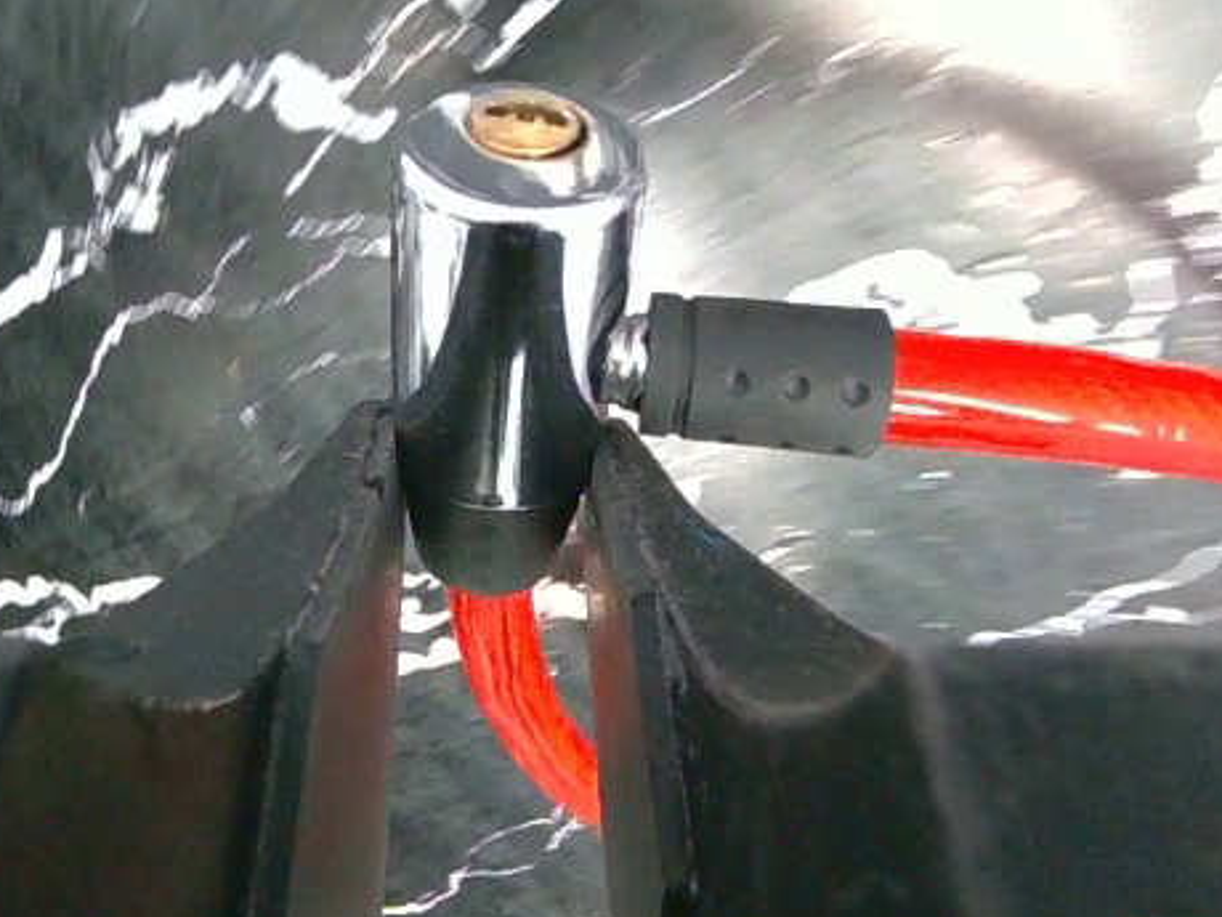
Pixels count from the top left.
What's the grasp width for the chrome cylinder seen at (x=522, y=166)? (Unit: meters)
0.021m
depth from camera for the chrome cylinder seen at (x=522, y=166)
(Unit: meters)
0.108m
